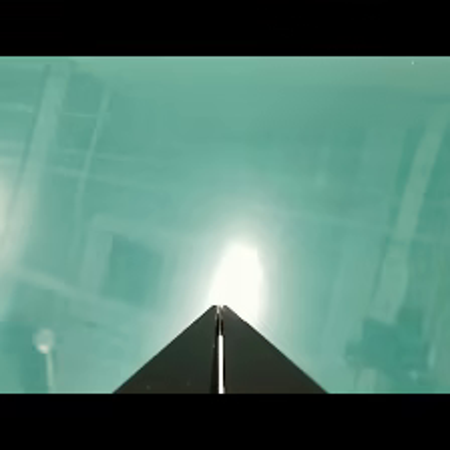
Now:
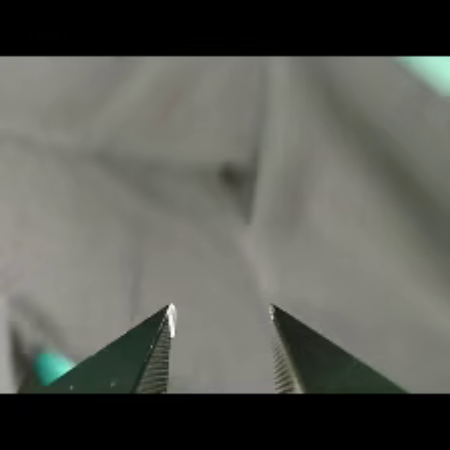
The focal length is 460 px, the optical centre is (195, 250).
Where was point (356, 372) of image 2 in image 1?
on the gripper
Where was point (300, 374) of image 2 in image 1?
on the gripper
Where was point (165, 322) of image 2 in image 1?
on the gripper
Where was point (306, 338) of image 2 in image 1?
on the gripper
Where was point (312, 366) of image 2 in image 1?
on the gripper
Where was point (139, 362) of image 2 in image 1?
on the gripper
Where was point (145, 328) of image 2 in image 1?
on the gripper
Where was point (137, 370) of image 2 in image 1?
on the gripper
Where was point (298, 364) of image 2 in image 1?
on the gripper
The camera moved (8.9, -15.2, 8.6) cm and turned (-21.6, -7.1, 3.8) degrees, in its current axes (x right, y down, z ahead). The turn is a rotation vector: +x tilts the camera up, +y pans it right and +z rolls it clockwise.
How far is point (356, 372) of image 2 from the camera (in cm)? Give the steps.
Match in image 1: it moves with the camera, so can't triangulate
Estimated depth ≈ 11.2 cm
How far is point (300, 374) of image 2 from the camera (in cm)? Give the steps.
Match in image 1: it moves with the camera, so can't triangulate
Estimated depth ≈ 12.4 cm
